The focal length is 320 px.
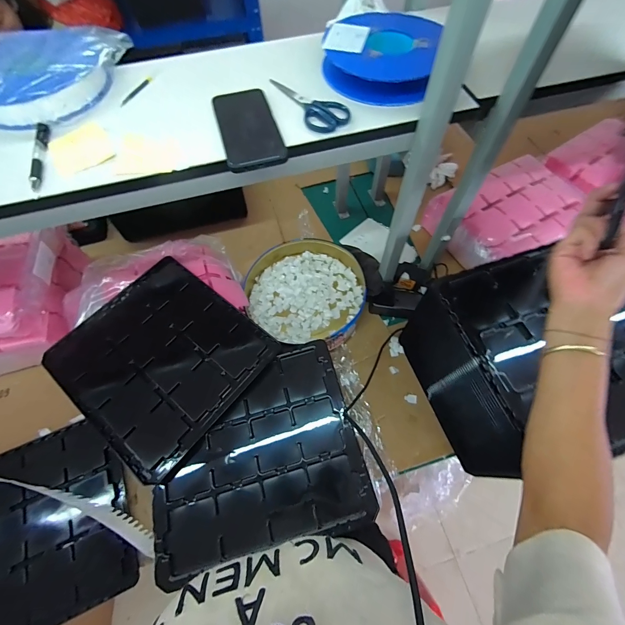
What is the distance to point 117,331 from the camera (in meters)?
0.663

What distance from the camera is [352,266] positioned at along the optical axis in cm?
85.5

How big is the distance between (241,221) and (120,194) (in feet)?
1.900

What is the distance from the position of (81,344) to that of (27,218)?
322 mm

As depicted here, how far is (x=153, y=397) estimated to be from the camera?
61.4 centimetres

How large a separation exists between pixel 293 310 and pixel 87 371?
453 millimetres

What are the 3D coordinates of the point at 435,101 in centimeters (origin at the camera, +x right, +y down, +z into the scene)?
(16.1, -27.6, 41.4)

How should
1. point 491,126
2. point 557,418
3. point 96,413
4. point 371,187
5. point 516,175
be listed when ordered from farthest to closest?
point 371,187
point 516,175
point 96,413
point 491,126
point 557,418

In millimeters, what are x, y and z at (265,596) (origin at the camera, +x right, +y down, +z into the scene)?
(-40, 243, 271)

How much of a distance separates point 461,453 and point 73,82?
0.928m

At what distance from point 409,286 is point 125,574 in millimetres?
852

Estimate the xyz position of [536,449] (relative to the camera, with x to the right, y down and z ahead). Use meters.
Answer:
(0.253, 0.154, 0.356)

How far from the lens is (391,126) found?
1.510 ft

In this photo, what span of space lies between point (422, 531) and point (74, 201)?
1.385m

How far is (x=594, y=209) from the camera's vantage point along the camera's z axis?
0.373 meters

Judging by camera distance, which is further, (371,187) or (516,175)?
(371,187)

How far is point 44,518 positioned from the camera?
2.021 ft

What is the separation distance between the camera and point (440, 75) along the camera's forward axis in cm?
39.2

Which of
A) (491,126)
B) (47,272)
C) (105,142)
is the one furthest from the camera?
(47,272)

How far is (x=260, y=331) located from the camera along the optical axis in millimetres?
678

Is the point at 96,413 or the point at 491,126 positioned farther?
the point at 96,413

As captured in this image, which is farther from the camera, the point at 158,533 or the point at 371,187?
the point at 371,187

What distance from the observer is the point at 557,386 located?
355 millimetres
